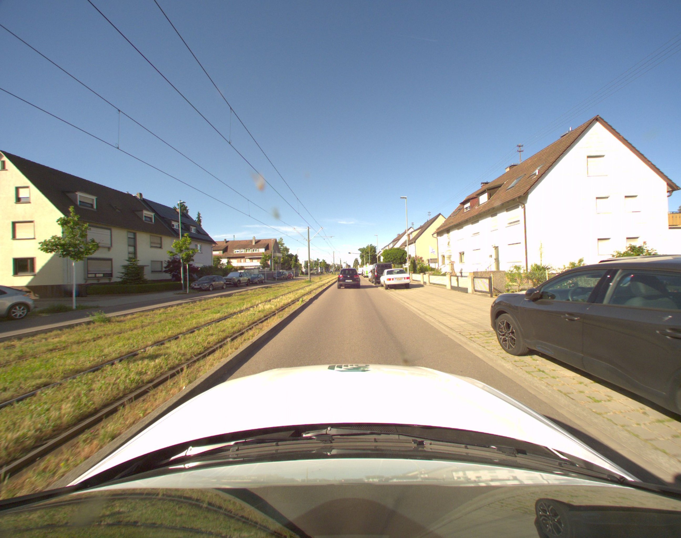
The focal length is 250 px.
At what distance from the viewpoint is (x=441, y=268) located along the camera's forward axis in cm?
3006

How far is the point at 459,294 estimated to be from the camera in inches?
507

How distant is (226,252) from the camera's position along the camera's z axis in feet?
252

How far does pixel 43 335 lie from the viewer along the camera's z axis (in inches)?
260

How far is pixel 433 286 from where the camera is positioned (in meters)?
18.2

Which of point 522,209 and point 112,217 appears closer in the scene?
point 522,209

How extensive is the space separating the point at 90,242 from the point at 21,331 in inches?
298

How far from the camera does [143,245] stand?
28240 mm

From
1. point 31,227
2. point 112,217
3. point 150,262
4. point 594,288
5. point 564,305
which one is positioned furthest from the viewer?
point 150,262

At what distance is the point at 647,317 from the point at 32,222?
33671 mm

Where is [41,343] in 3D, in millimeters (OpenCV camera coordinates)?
(-6969, 1712, 5847)

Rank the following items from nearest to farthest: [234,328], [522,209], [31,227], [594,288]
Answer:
[594,288] < [234,328] < [522,209] < [31,227]

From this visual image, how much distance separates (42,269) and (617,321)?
106 feet

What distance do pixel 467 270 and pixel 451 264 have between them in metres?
1.65

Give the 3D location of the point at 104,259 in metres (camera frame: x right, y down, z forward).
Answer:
(-22.18, -0.73, 23.48)

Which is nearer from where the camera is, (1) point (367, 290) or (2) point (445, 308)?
(2) point (445, 308)

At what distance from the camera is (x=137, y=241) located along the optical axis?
27506 mm

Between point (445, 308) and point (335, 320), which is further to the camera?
point (445, 308)

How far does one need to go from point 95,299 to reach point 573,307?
993 inches

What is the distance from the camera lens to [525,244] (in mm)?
17416

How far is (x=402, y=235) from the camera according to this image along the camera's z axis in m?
76.7

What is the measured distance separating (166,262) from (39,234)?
38.3ft

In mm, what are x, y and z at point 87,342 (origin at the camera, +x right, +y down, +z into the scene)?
(-5838, 1671, 5765)
